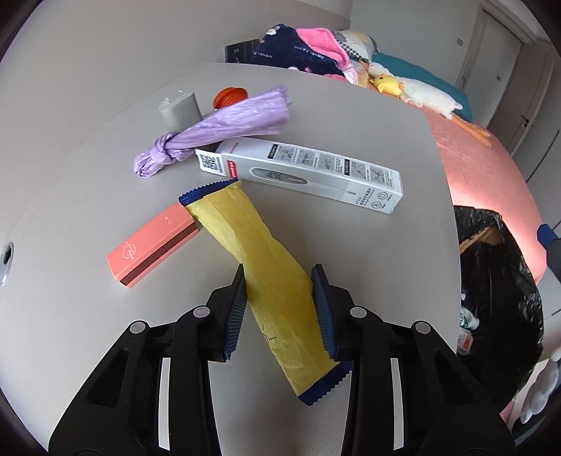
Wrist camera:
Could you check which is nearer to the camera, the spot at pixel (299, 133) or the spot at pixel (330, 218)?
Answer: the spot at pixel (330, 218)
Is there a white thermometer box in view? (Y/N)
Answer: Y
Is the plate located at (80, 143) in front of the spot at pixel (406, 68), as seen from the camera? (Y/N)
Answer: I can't tell, because I don't see any plate.
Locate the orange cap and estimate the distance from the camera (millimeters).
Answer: (230, 96), 191 mm
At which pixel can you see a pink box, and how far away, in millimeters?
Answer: (151, 246), 113 mm
